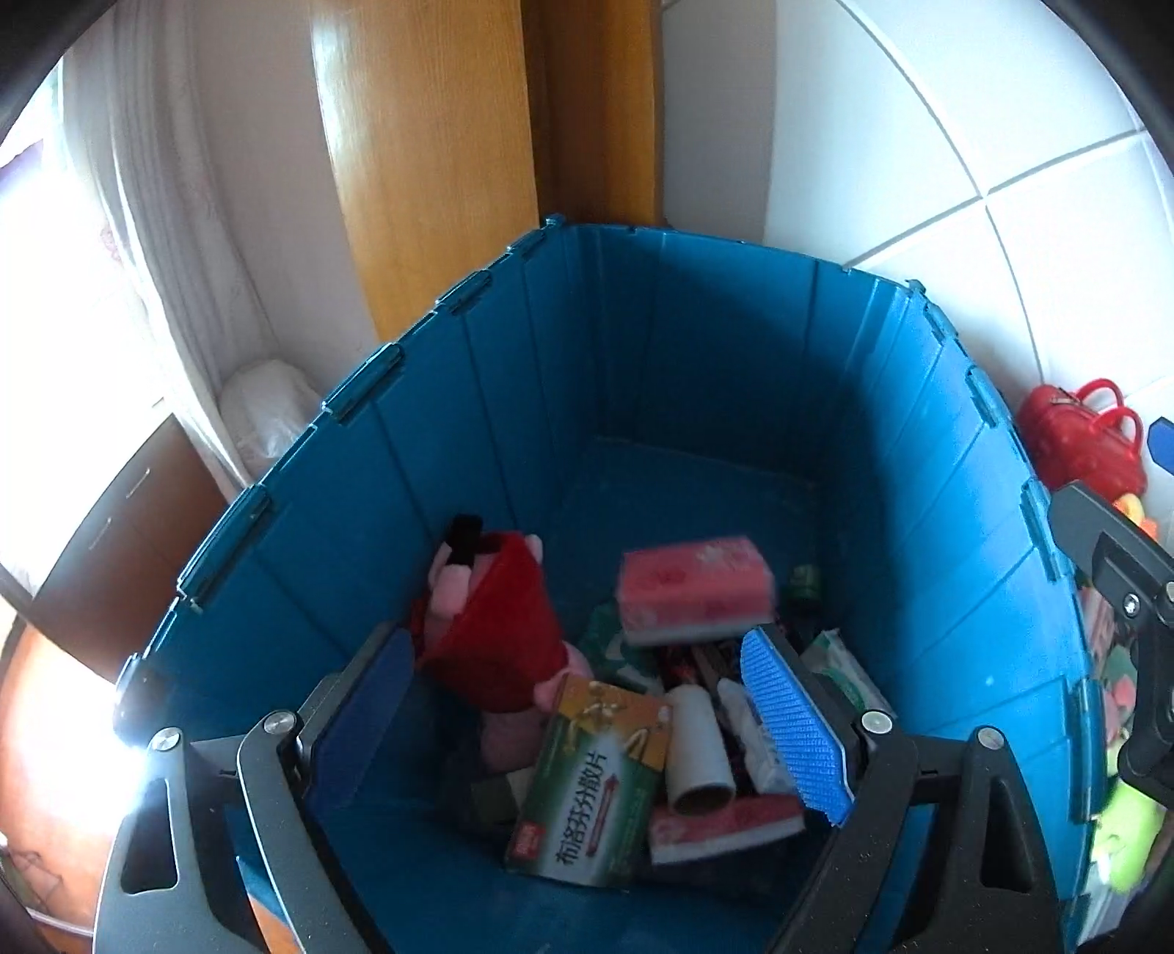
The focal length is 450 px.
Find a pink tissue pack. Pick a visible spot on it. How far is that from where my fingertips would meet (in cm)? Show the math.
Where the fingertips would meet: at (578, 620), depth ≈ 13.1 cm
Pink tissue pack: at (694, 588), depth ≈ 33.7 cm
Ahead = object depth - fingertip depth = 33.7 - 13.1 = 20.6 cm
Right of the fingertips ≈ 8.9 cm
Down from the fingertips ≈ 3.1 cm
Straight-line distance = sqrt(ahead^2 + right^2 + down^2) = sqrt(20.6^2 + 8.9^2 + 3.1^2) = 22.7 cm
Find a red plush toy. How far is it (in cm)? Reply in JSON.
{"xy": [500, 624], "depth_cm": 26.2}
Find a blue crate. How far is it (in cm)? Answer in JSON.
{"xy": [734, 382], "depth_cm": 50.0}
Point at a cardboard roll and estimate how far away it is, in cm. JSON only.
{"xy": [698, 756], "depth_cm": 26.3}
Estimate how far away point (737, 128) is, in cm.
37.9
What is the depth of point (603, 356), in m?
0.534
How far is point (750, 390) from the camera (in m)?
0.500
